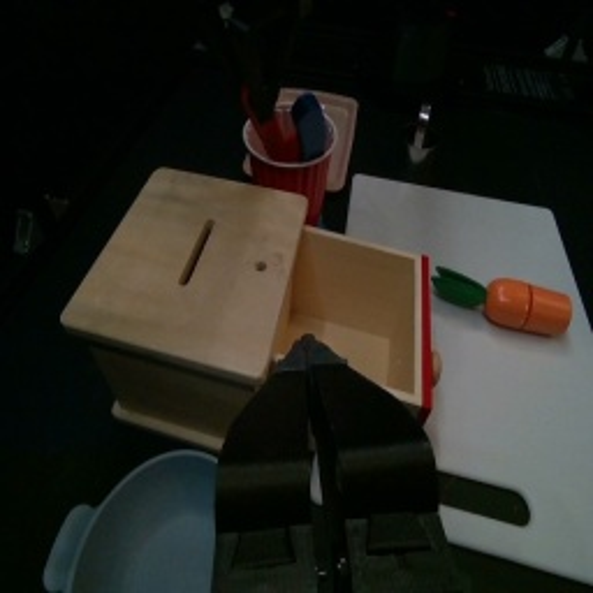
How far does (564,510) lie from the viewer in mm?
292

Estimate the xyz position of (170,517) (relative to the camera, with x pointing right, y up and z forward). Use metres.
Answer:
(-0.092, -0.119, 0.262)

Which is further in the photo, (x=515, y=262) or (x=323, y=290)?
(x=515, y=262)

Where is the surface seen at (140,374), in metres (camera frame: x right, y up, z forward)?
(-0.116, -0.042, 0.267)

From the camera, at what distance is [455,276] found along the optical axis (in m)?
0.381

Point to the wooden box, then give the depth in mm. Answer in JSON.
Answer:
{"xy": [232, 283], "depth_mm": 269}

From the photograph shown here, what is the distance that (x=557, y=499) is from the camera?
29.7 cm

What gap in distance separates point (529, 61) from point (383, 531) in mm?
893

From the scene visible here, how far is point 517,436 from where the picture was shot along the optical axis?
324 millimetres

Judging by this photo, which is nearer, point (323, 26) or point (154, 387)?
point (154, 387)

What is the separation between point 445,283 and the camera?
15.06 inches

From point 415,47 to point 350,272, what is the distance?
43.4 centimetres

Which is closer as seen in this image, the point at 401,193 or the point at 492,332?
the point at 492,332

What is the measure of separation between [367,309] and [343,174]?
22.0 centimetres

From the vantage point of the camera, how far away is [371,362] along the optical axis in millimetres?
349

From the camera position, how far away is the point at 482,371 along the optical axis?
35.8 centimetres

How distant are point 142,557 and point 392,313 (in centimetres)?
25.1

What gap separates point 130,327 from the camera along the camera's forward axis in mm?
248
